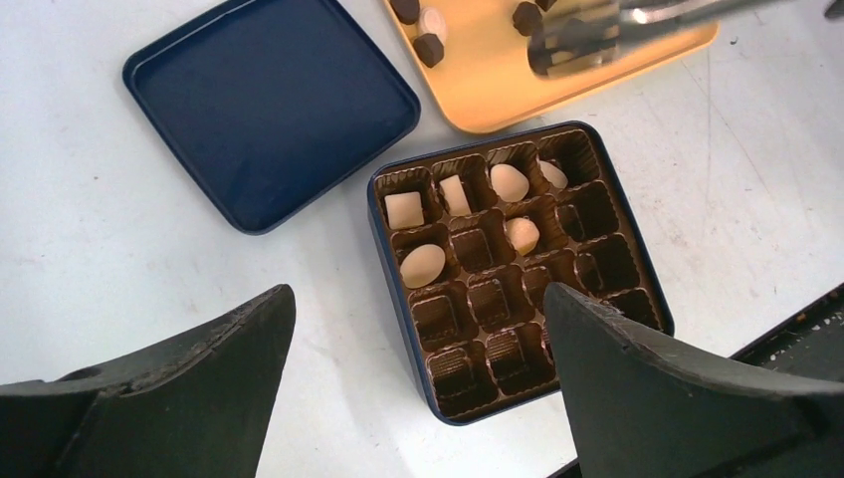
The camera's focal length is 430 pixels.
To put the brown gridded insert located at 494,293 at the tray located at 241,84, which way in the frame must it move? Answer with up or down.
up
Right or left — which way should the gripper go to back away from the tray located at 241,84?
right
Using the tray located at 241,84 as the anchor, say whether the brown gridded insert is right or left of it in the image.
right
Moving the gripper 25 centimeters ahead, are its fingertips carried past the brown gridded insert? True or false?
True.
